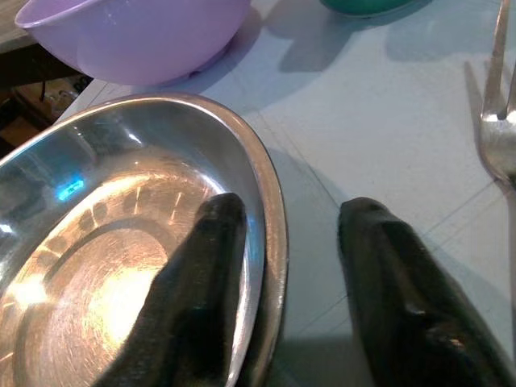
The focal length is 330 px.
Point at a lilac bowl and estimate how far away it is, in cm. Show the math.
Position in the image: (127, 42)
Endpoints: (39, 42), (227, 42)
Span in pixels = 227 - 39 = 188 px
Physical span: about 9.5 cm
Distance = focal length * physical span / span in pixels = 330 * 9.5 / 188 = 16.7 cm
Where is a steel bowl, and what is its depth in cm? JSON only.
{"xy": [102, 193], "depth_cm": 16.5}
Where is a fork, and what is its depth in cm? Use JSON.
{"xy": [497, 139], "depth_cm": 10.4}
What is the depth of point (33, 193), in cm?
16.2
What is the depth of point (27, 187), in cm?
16.1
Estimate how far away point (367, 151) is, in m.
0.121
